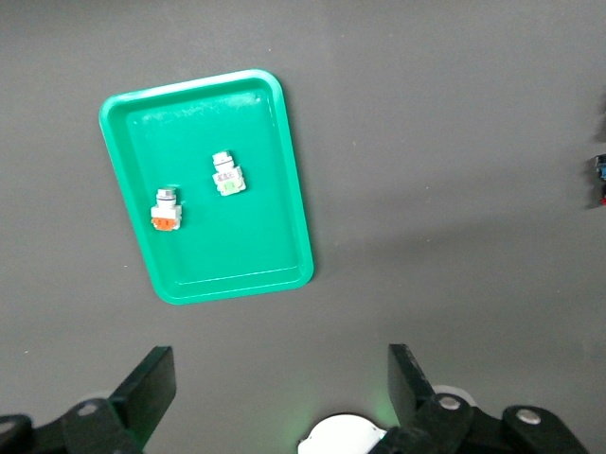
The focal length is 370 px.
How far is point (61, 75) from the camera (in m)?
0.522
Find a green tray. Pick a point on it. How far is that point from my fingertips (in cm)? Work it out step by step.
Where the fingertips would meet: pixel (282, 369), depth ~ 16.4 cm
Green tray: pixel (240, 245), depth ~ 59.9 cm
Forward = object depth - fingertip depth = 59.9 - 16.4 = 43.5 cm
Right of the fingertips ~ -9.5 cm
Down from the fingertips ~ -3.9 cm
Distance = sqrt(forward**2 + right**2 + down**2) = sqrt(43.5**2 + (-9.5)**2 + (-3.9)**2) = 44.7 cm
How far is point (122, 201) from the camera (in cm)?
58.1
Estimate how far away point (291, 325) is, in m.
0.646
